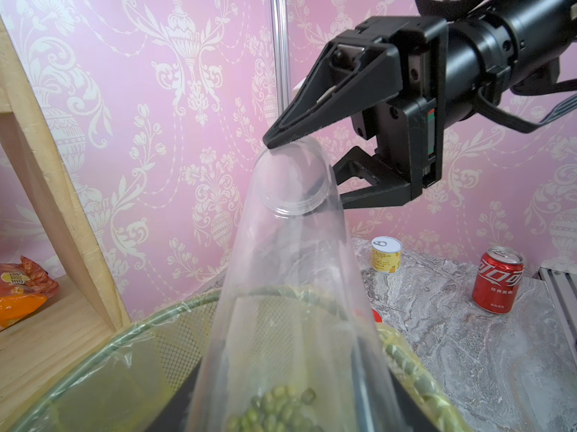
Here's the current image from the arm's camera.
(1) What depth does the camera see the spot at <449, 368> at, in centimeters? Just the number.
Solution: 40.6
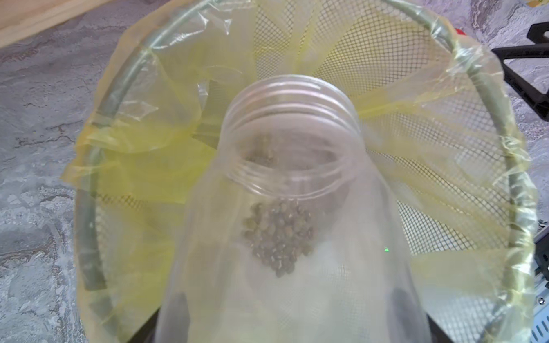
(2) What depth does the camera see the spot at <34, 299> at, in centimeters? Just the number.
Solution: 38.3
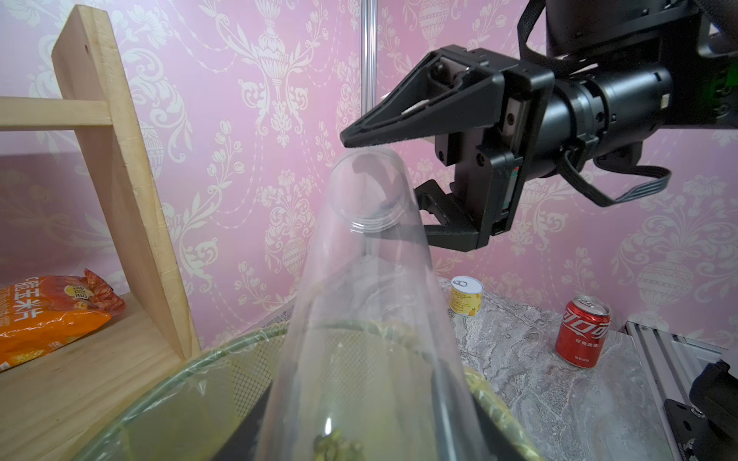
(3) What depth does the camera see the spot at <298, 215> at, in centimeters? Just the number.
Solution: 69.3
